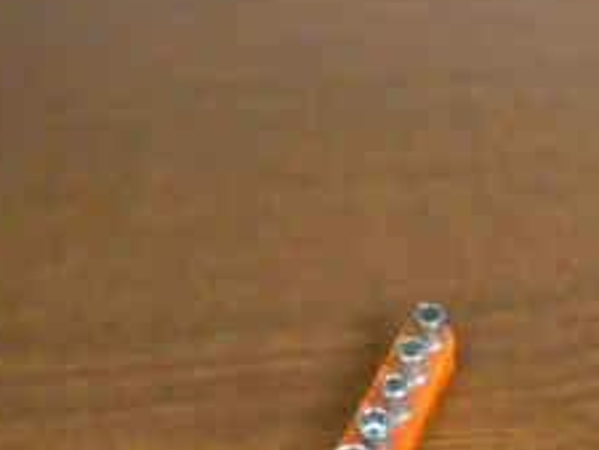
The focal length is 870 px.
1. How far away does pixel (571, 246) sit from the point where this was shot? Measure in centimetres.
Depth: 27.8 centimetres.
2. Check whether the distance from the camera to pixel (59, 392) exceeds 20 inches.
no
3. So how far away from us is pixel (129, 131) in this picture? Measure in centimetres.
Depth: 34.8 centimetres.
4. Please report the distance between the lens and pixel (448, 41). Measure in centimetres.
37.3 centimetres from the camera.
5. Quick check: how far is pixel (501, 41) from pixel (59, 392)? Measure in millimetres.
231 millimetres or so.
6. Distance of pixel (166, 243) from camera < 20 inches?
yes
